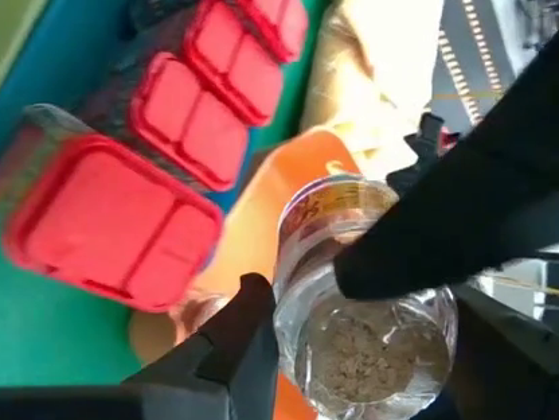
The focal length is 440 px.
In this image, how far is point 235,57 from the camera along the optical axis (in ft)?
0.782

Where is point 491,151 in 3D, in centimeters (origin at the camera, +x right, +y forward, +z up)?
(3.7, 7.4, 1.0)

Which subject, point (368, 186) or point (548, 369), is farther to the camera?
point (368, 186)

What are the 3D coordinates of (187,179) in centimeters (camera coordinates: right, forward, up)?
(-4.5, 22.3, 1.5)

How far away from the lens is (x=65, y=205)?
13.8cm

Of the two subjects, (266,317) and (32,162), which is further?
(32,162)

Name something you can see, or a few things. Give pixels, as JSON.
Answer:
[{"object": "clear spice jar", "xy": [363, 329]}]

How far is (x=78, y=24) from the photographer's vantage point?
0.263 meters

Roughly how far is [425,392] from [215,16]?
0.692ft

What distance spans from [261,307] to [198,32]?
0.178 metres

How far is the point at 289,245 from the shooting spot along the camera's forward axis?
0.099 m

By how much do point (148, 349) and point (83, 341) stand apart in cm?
3.8

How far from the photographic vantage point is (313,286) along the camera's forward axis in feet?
0.264

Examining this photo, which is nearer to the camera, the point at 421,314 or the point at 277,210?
the point at 421,314

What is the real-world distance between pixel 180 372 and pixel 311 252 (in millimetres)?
37

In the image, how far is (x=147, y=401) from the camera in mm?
38

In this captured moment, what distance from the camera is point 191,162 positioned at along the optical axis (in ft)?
0.718

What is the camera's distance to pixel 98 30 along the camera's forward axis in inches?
10.69
